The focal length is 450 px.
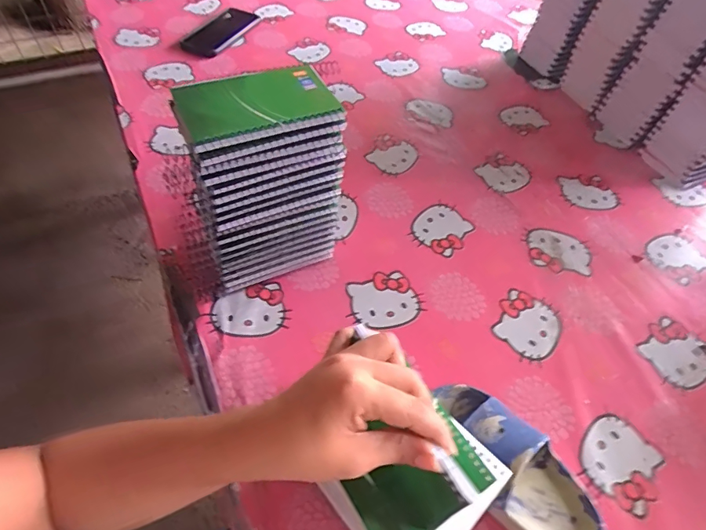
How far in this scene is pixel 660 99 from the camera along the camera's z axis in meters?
0.687

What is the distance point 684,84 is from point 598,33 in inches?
6.54

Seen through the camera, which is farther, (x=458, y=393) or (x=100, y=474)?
(x=458, y=393)

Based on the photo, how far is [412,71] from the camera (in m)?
0.841

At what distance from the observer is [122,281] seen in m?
1.522

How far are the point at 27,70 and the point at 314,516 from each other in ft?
5.273

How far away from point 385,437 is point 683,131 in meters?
0.674

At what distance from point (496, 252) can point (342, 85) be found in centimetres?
40.7

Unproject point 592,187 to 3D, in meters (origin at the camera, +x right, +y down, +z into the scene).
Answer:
(0.355, -0.114, 0.670)

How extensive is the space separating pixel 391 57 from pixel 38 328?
1.344 metres

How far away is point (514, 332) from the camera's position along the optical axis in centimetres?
51.1

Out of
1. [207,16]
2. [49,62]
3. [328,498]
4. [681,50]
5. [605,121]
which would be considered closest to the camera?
[328,498]

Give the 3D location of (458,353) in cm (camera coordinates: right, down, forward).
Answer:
(11.4, 9.5, 48.8)

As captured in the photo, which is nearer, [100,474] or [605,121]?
[100,474]

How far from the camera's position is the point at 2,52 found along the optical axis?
1693mm

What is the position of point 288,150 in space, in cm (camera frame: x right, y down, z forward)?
(-5.7, -10.1, 39.9)

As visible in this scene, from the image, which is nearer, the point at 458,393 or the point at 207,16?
the point at 458,393

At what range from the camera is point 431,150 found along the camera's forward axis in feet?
2.311

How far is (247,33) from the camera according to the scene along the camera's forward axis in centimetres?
86.5

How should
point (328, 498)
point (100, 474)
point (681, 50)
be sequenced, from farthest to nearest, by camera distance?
point (681, 50) → point (328, 498) → point (100, 474)

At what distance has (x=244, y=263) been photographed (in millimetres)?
484

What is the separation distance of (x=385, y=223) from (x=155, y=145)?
1.183ft

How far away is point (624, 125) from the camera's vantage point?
0.745 meters
